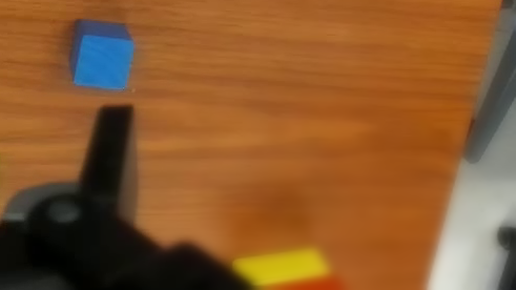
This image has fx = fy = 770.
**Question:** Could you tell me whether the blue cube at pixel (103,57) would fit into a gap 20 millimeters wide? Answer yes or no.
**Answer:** no

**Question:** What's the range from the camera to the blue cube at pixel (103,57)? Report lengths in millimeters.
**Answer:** 425

